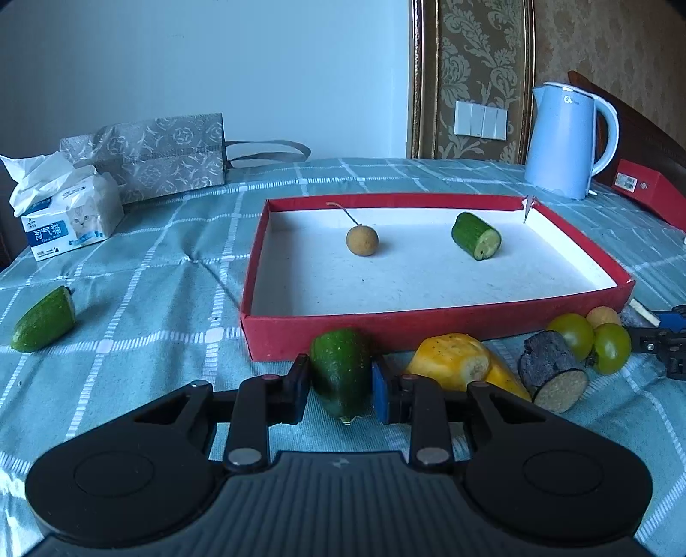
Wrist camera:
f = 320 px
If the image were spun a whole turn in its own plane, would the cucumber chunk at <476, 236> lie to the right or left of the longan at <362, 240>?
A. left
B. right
B

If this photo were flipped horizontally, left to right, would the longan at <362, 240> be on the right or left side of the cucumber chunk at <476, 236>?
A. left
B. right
B

